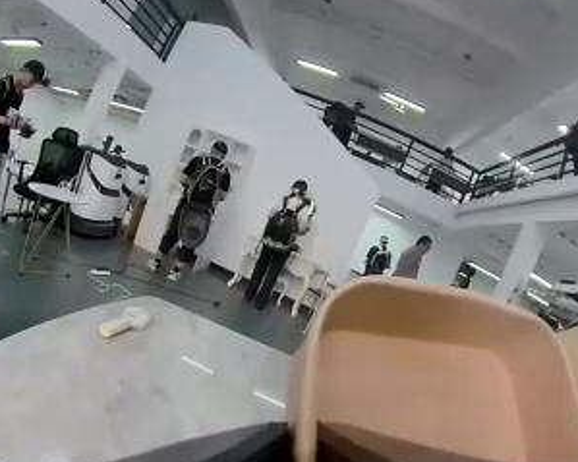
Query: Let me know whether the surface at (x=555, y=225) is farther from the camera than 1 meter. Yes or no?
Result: yes
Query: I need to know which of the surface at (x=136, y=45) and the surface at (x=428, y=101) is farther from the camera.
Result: The more distant is the surface at (x=428, y=101).
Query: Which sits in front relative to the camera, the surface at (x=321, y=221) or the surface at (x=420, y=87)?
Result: That would be the surface at (x=321, y=221).
